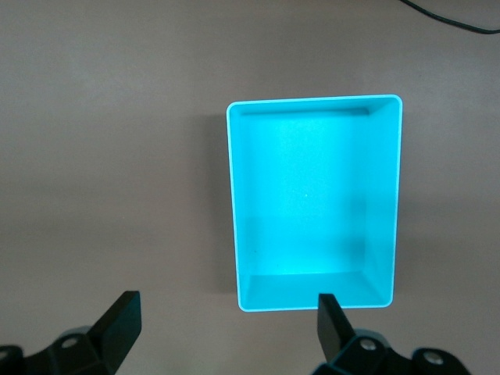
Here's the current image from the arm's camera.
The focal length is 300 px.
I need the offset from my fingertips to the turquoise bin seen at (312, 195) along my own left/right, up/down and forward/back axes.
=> 12.4 centimetres right, 0.3 centimetres up and 38.0 centimetres forward, gripper frame.
